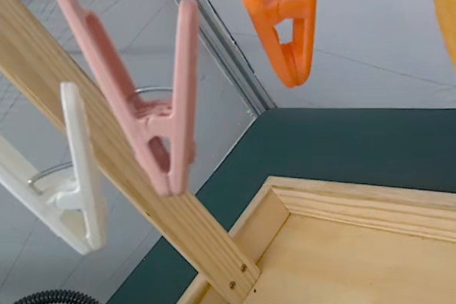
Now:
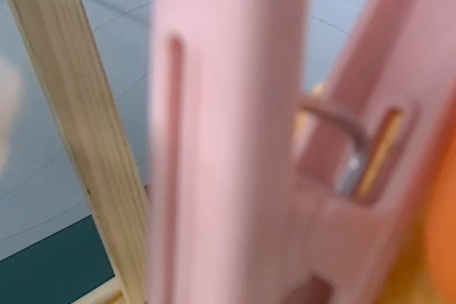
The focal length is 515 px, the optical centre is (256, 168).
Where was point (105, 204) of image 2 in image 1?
[167, 214]
